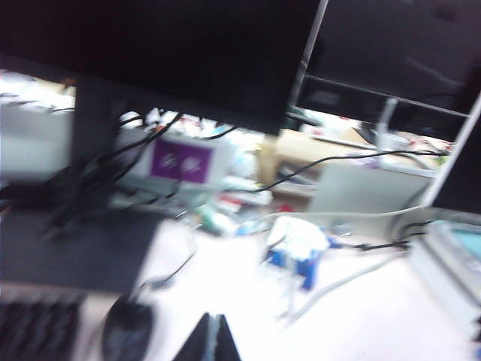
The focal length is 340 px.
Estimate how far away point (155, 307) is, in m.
0.46
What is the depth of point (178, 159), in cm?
63.7
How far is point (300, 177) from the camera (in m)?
0.78
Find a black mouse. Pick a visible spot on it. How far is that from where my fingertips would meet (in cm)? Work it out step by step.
Where the fingertips would meet: pixel (213, 318), depth ≈ 9.5 cm
Black mouse: pixel (129, 321), depth ≈ 41.7 cm
Ahead = object depth − fingertip depth = 41.7 − 9.5 = 32.2 cm
Right of the fingertips ≈ -13.3 cm
Down from the fingertips ≈ 13.2 cm
Distance = √(ahead² + right² + down²) = √(32.2² + (-13.3)² + 13.2²) = 37.3 cm
